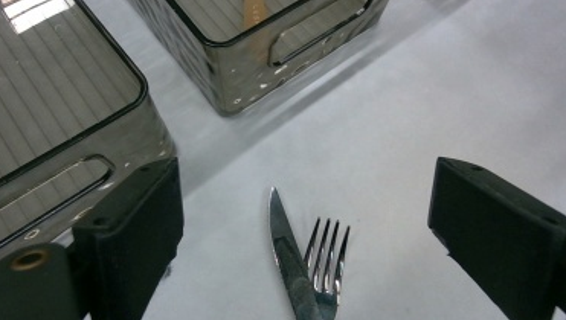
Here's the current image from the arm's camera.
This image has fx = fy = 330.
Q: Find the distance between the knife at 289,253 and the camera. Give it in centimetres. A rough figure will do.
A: 19
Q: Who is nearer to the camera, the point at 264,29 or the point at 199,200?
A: point at 264,29
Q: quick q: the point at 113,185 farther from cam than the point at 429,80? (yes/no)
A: No
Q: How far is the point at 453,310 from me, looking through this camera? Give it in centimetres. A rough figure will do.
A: 19
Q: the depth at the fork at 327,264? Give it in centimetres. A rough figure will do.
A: 19
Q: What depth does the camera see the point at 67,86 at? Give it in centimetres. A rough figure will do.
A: 22
